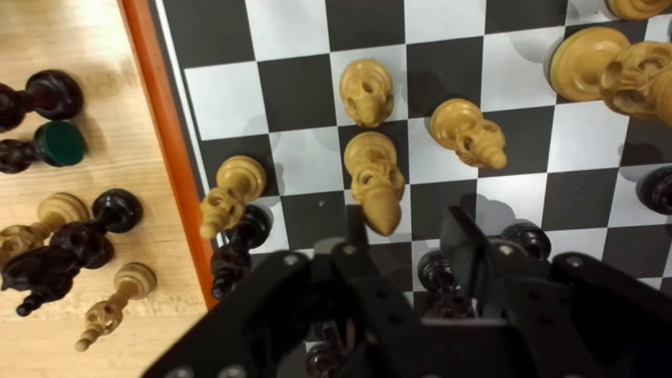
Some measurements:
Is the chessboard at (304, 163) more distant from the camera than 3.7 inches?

Yep.

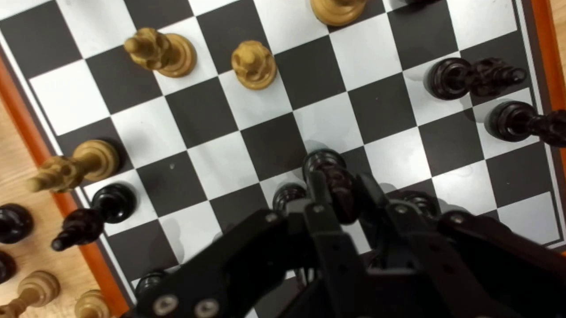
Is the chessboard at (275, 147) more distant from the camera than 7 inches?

Yep.

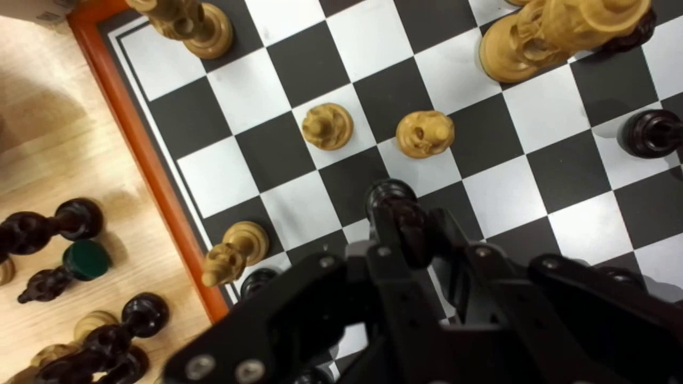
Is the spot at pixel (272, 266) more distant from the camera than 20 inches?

Nope.

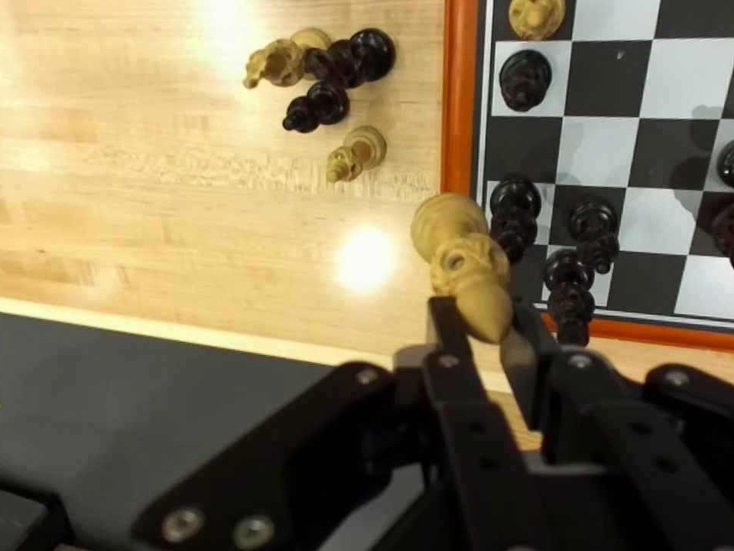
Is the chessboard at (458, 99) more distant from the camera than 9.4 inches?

Yep.

